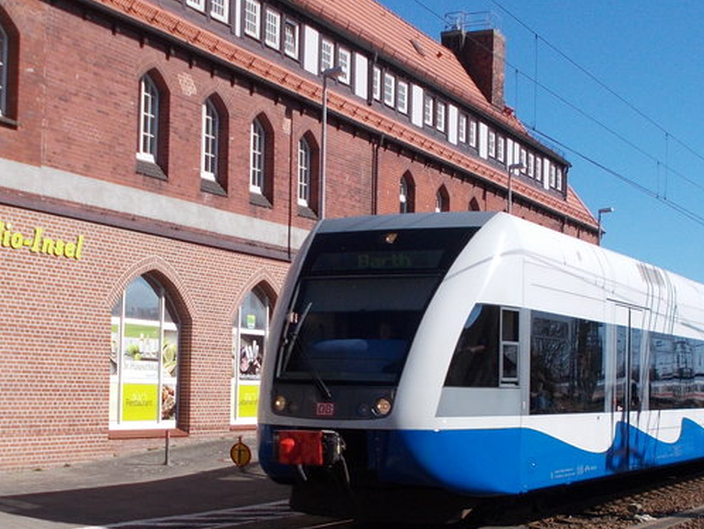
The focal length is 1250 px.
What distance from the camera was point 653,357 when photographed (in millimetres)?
17496

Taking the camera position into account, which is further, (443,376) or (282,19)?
(282,19)

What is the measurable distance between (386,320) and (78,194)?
32.8 feet

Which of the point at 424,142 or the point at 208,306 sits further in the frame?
the point at 424,142

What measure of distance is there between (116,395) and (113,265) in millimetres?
2390

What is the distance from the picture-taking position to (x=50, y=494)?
16984 millimetres

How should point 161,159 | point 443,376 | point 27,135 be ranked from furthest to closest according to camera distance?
1. point 161,159
2. point 27,135
3. point 443,376

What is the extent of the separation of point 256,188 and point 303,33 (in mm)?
5299

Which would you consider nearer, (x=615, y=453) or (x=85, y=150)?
(x=615, y=453)

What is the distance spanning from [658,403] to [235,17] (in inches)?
558

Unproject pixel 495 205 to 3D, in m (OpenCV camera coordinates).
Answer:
(4.61, -1.85, 40.41)

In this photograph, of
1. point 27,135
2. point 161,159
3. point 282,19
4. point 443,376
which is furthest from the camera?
point 282,19

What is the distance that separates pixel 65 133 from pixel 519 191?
23.6 m

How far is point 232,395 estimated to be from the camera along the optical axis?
25.4 metres

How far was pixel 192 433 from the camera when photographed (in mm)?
24088

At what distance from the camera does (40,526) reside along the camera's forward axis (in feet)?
44.8

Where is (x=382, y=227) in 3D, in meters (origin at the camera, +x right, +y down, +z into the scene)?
(0.32, -0.39, 13.32)

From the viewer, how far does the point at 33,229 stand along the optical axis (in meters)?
20.0

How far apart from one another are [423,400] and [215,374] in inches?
513

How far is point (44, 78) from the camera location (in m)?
20.6

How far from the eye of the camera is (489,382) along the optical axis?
503 inches

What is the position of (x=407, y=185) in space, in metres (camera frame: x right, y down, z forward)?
(1.52, -2.10, 34.20)

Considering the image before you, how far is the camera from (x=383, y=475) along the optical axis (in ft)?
40.5
